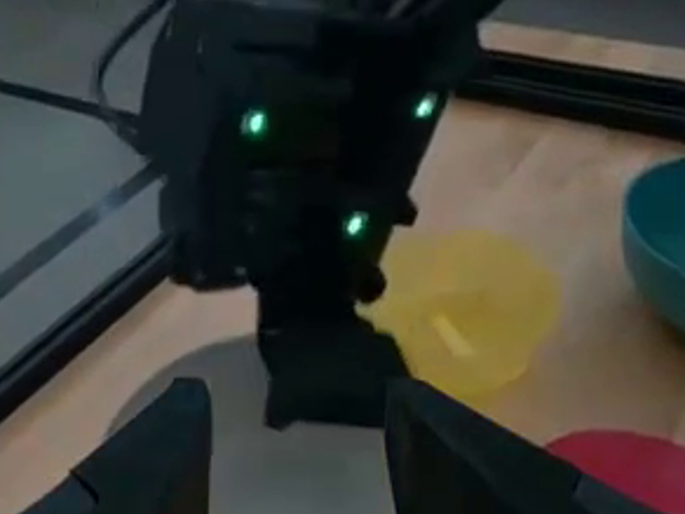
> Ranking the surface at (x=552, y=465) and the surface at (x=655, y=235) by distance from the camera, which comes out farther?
The surface at (x=655, y=235).
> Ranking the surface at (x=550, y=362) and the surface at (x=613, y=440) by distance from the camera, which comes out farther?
The surface at (x=550, y=362).
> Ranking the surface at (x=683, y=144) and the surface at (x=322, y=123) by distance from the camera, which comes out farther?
The surface at (x=683, y=144).
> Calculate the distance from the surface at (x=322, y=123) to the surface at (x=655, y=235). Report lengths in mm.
328 millimetres.
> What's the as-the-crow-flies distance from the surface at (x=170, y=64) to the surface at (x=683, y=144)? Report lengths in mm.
537 millimetres.
